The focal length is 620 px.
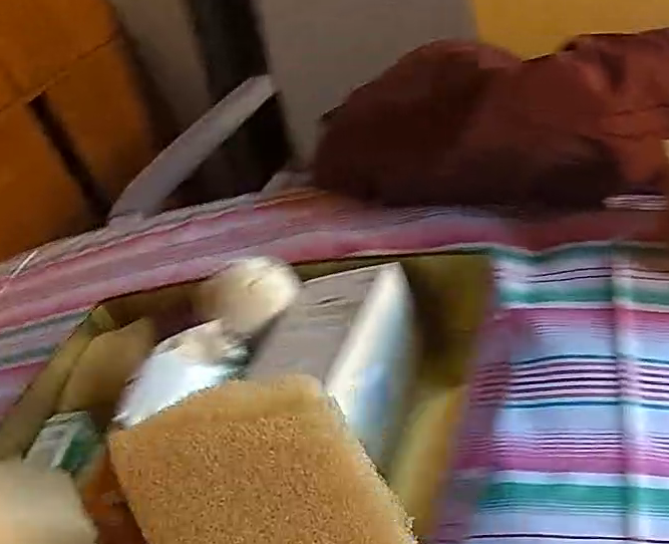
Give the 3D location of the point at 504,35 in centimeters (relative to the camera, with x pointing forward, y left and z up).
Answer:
(87.5, -24.8, 37.6)

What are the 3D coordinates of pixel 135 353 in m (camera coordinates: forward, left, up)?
(0.359, 0.120, -0.045)

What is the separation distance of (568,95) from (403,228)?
0.149m

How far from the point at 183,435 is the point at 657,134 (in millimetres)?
366

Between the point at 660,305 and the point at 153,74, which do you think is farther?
the point at 153,74

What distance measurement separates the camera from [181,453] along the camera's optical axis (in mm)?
103

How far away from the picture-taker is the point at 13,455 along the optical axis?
0.324 meters

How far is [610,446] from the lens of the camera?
236 mm

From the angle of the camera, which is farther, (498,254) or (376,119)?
(376,119)

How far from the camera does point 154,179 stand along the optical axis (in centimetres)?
83.1

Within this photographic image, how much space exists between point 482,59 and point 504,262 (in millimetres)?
145

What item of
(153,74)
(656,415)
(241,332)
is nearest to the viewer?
(656,415)

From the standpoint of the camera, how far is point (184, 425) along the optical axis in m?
0.104

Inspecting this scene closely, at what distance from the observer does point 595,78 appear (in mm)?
348

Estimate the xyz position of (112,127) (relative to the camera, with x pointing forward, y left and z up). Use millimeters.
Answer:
(1361, 501, 363)

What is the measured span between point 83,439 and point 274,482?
0.269 meters

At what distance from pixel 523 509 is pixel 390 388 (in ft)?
0.260

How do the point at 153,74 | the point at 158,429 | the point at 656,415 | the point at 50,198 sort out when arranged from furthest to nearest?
1. the point at 153,74
2. the point at 50,198
3. the point at 656,415
4. the point at 158,429

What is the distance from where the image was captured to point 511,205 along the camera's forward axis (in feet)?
1.362

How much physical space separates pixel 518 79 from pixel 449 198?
0.103m

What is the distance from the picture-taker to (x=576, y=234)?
0.372 metres

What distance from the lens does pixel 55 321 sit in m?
0.538

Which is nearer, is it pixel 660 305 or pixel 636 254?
pixel 660 305
